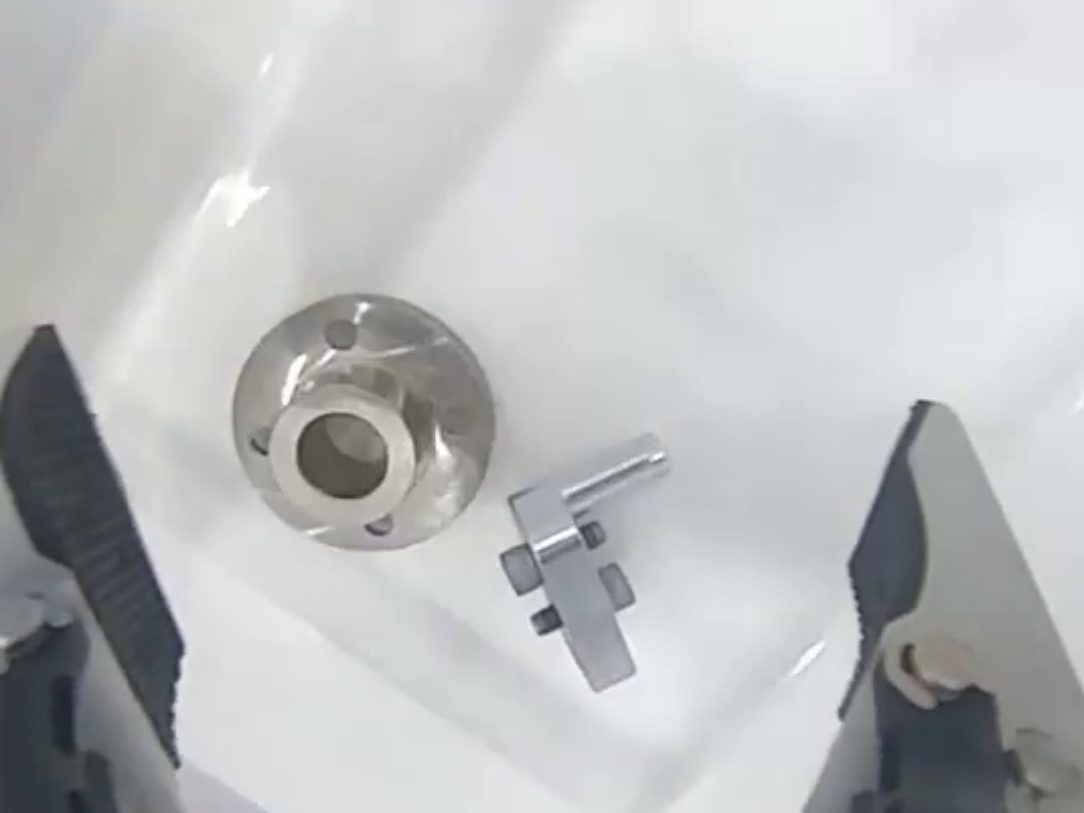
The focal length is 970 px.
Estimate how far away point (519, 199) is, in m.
0.193
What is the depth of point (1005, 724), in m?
0.083
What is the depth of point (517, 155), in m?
0.191
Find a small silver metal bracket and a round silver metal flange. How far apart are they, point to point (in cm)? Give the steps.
Small silver metal bracket: at (556, 518), depth ≈ 20.0 cm
Round silver metal flange: at (365, 414), depth ≈ 18.4 cm
Gap in the image plane ≈ 4.4 cm
Depth gap = 20.0 - 18.4 = 1.6 cm
Distance = √(gap in the image plane² + depth gap²) = √(4.4² + 1.6²) = 4.7 cm
